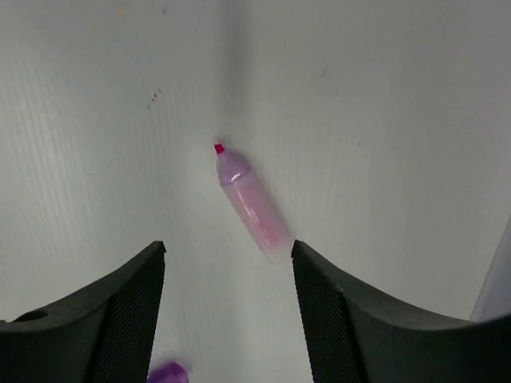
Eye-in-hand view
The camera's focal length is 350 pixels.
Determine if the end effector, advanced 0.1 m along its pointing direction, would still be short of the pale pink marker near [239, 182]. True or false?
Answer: False
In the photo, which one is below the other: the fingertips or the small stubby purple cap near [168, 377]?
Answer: The small stubby purple cap near [168, 377]
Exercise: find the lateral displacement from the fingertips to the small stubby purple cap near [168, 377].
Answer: Left: 0.05 m
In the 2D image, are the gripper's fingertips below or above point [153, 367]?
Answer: Above
